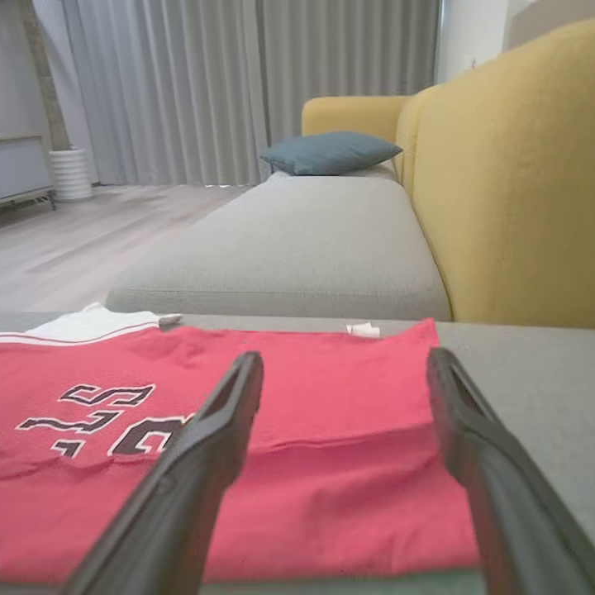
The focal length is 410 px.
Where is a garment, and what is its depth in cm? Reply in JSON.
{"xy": [6, 445], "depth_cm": 25.5}
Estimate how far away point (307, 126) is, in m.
2.745
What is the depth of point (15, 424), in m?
0.273
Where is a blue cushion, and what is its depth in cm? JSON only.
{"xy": [333, 154], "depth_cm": 161.6}
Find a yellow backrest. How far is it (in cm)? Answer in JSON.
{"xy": [593, 139], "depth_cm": 43.1}
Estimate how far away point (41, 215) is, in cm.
265.4
